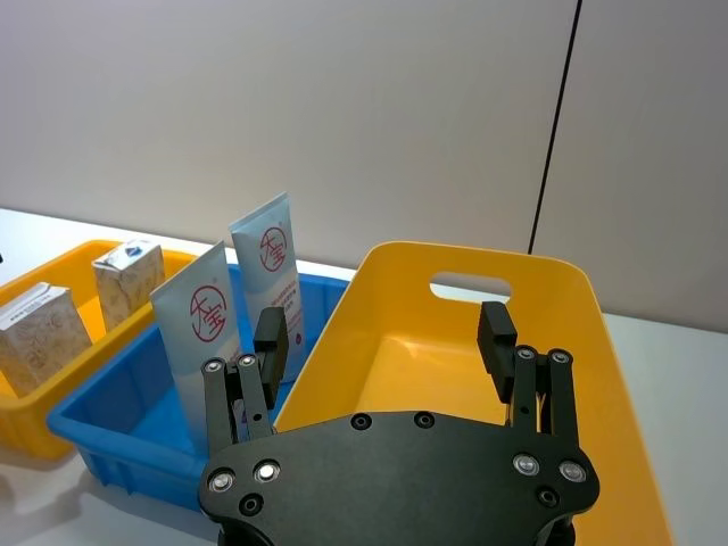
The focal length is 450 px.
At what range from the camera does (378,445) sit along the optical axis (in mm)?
114

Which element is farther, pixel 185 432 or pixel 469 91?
pixel 469 91

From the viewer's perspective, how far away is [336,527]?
97 mm

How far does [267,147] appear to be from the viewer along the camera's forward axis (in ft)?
1.823

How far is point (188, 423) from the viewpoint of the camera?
1.027 ft

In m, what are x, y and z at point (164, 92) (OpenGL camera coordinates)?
(-0.255, 0.225, -0.560)

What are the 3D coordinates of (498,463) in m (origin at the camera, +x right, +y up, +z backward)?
(0.032, -0.047, -0.107)

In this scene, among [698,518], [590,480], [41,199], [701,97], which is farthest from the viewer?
[41,199]

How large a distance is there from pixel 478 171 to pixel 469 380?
22.3cm

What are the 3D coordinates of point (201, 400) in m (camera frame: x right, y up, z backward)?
(-0.112, -0.089, -0.303)

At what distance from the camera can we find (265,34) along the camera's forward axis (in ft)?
1.577

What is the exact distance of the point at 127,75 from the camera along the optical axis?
563 millimetres

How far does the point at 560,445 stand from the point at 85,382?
34.0cm

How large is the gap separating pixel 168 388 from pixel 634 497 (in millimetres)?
379

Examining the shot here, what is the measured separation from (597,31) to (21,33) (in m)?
0.688

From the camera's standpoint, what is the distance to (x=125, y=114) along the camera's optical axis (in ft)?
1.955

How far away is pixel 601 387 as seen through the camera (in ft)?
0.905

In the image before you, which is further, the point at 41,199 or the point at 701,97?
the point at 41,199

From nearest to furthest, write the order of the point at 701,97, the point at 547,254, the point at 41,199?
the point at 701,97 → the point at 547,254 → the point at 41,199

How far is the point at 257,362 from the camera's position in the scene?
5.85 inches

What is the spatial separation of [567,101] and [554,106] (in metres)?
0.011

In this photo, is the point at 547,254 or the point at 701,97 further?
the point at 547,254

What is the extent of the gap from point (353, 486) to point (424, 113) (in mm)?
431
